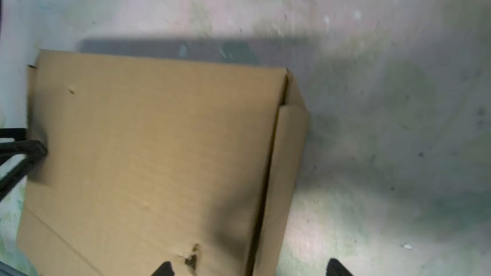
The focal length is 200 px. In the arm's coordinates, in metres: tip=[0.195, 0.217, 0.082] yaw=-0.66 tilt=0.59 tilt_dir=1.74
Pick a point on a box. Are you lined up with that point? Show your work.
Box: at (167, 172)
Where the gripper would land: (251, 262)
Gap right in the image ≈ -0.058 m
Gap up in the image ≈ 0.037 m
Image right, in the arm's axes = (cos(yaw), sin(yaw)) = (cos(-0.66), sin(-0.66)) = (0.790, -0.613)
Image up, in the arm's axes = (-sin(yaw), cos(yaw)) = (0.613, 0.790)
Move = gap right × image right + gap up × image up = -0.058 × (0.790, -0.613) + 0.037 × (0.613, 0.790) = (-0.023, 0.065) m
Target = tip + move = (0.195, 0.217) + (-0.023, 0.065) = (0.172, 0.282) m
Distance to move = √((-0.023)² + 0.065²) = 0.069 m
Lined up (within 0.02 m)? 0.069 ≥ 0.02, so no
